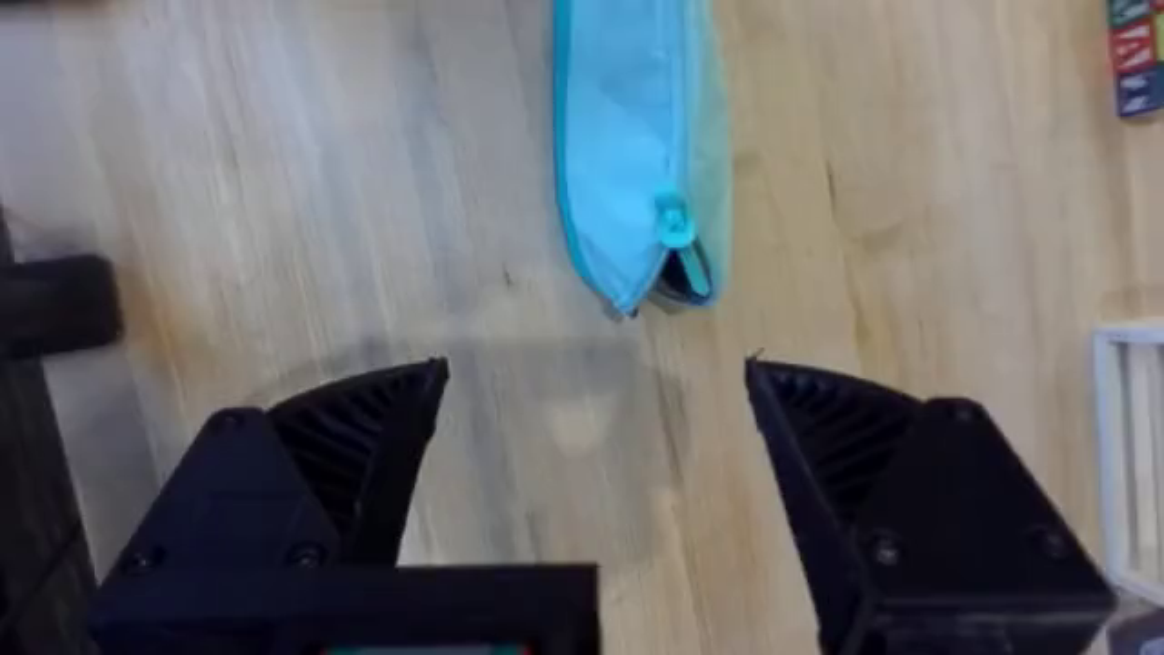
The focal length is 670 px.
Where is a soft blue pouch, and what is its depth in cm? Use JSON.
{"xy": [641, 100], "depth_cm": 31.7}
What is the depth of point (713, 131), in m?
0.32
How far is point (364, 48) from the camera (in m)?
0.36
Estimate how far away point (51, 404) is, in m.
0.34
